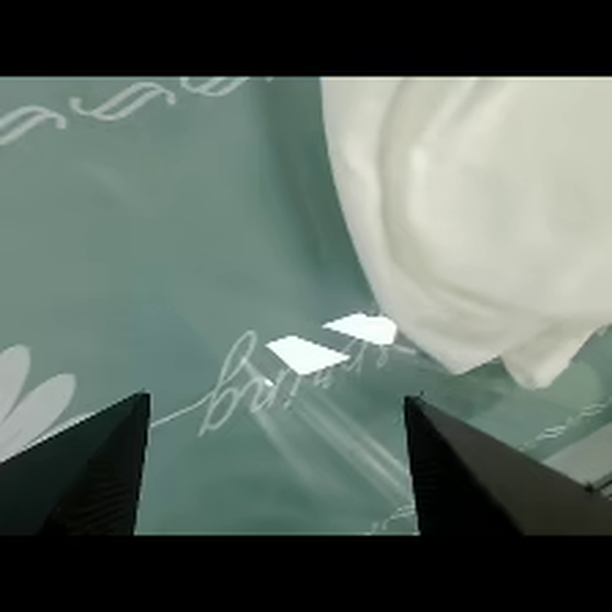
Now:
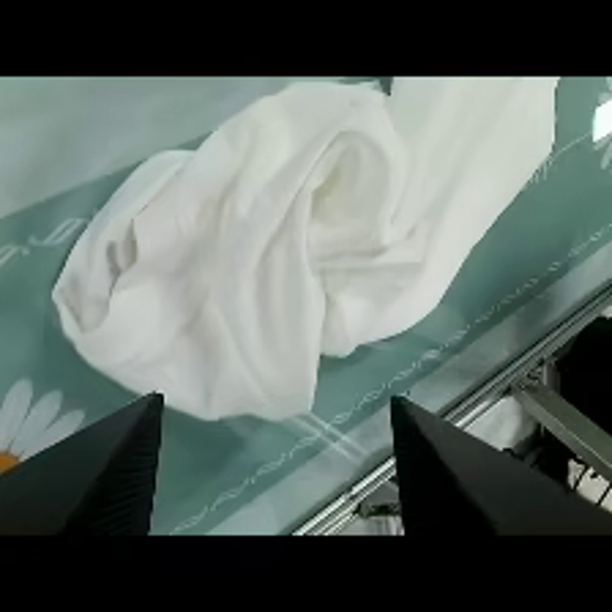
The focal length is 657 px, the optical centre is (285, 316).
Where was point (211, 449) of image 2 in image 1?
[293, 485]
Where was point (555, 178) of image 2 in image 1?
out of view
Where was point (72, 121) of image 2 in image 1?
out of view
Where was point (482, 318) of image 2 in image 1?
out of view
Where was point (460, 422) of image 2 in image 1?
out of view
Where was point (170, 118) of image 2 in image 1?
out of view
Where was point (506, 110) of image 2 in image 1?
out of view
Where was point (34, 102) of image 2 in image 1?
out of view
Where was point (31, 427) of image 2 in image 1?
[35, 405]
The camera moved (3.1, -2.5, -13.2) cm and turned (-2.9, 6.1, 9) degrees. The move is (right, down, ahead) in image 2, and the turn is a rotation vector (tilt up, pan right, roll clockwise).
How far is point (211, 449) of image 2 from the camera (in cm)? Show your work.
Same point in image 1: (293, 485)
Lens distortion: small
Corrected for the turn = (293, 485) rotated by (2.9, -6.1, -9) degrees = (247, 453)
Shift in x = 247 - 211 = 36 px
Pixels from centre = 247 - 285 = -38 px
Depth = (focal length · move right - pixels from centre · move ahead) / shift = (657 · 3.1 - (-38) · (-13.2)) / 36 = (2036.7 - 501.6) / 36 = 1535.1 / 36 = 42.6 cm
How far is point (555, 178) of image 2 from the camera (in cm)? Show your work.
Same point in image 1: out of view, so can't triangulate
Depth by eye ≈ 57.8 cm
